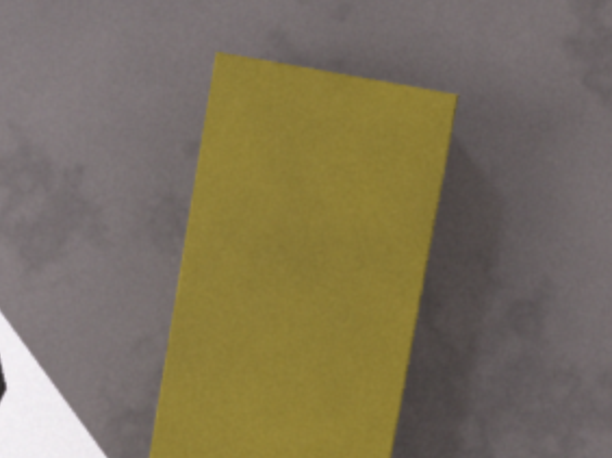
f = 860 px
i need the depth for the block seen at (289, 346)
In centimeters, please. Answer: 20.0 centimeters
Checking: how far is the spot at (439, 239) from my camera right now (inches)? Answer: 9.3 inches
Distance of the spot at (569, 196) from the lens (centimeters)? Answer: 23.7 centimeters
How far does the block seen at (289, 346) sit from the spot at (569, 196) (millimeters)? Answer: 92 millimeters
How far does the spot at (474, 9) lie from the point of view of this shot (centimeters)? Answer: 23.4 centimeters
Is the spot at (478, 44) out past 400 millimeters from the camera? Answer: no
